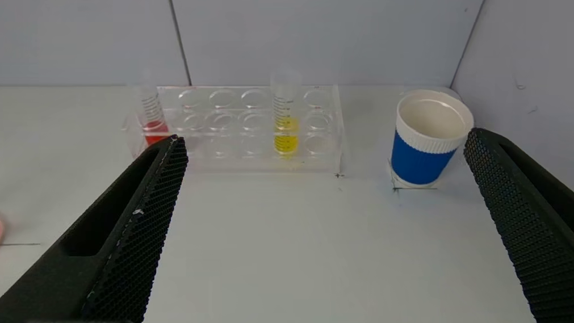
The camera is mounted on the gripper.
* **point [487, 319] vs point [213, 100] farther:** Point [213, 100]
* **closer to camera (point [15, 109] vs point [11, 274]):** Point [11, 274]
* **depth at point [503, 133]:** 17.0 inches
* **deeper of point [241, 143] and point [267, 242]:** Point [241, 143]
* **d(point [241, 143], point [267, 242]):** 5.1 inches
* **distance point [11, 274] to point [503, 133]:** 21.6 inches
